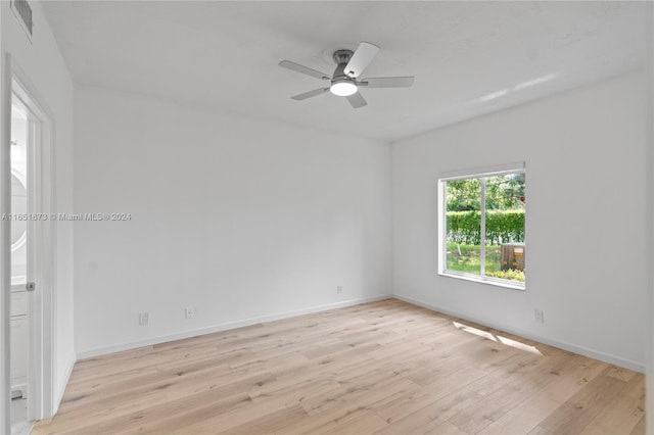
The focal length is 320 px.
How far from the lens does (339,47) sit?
2389 millimetres

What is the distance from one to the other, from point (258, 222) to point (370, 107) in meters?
1.95

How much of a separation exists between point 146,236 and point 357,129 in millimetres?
3001

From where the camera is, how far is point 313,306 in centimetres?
451

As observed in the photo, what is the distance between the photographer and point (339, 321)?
13.6 feet

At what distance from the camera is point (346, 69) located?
2334mm

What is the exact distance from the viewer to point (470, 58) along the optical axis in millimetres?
2574

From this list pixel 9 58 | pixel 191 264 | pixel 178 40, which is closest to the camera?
pixel 9 58

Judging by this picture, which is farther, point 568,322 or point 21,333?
point 568,322

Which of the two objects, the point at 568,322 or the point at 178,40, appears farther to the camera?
the point at 568,322

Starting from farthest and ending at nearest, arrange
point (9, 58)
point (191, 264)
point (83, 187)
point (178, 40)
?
point (191, 264), point (83, 187), point (178, 40), point (9, 58)

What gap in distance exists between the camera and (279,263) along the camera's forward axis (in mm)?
4230

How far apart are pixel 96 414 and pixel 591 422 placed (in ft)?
10.9

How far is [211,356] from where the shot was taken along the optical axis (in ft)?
10.2

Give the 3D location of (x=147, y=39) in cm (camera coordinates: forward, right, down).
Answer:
(231, -129, -128)

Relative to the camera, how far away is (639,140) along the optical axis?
9.05ft

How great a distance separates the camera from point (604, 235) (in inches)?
117

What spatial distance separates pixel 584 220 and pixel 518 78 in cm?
150

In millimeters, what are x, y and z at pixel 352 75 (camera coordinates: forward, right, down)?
(2461, 191, -1090)

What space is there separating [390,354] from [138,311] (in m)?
2.61

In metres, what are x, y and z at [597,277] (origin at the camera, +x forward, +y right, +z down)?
(3.02, 2.54, 0.56)

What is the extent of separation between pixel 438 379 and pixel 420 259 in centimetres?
234
